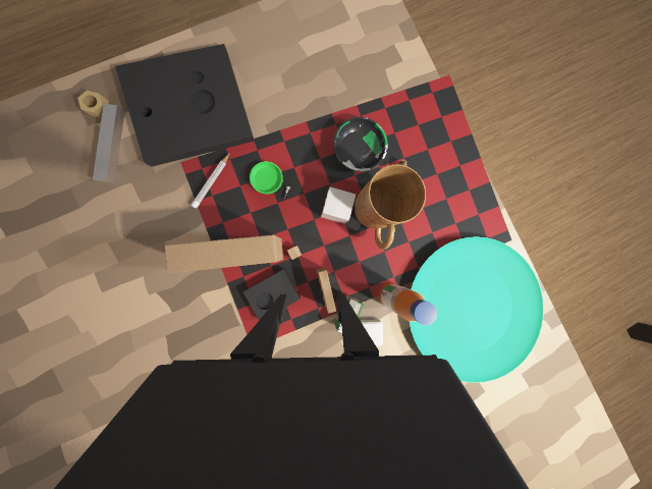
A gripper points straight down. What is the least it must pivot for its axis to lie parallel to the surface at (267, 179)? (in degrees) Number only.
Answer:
90
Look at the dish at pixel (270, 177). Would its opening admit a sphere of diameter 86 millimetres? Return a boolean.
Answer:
False
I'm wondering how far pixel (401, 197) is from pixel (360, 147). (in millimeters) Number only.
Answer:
119
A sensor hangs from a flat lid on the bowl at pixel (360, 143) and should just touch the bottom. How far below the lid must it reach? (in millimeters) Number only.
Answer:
19
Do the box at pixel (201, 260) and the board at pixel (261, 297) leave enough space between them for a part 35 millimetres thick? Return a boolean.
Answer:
False
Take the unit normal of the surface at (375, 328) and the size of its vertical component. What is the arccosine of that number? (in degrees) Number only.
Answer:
2
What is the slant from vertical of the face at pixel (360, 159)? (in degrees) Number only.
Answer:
90
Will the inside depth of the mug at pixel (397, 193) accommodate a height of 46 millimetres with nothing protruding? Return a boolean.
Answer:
True
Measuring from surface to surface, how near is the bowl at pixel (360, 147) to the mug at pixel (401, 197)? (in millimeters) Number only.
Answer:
23
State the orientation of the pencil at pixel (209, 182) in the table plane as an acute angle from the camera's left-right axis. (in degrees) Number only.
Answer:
58
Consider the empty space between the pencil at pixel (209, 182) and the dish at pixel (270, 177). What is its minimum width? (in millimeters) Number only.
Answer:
45
